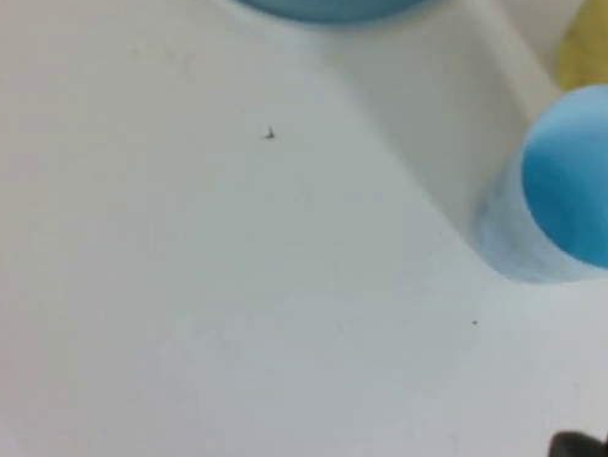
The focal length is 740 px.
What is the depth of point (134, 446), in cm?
34.6
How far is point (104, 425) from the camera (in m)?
0.347
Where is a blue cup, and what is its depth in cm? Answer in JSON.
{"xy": [595, 197], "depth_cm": 35.4}
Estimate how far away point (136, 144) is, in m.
0.370
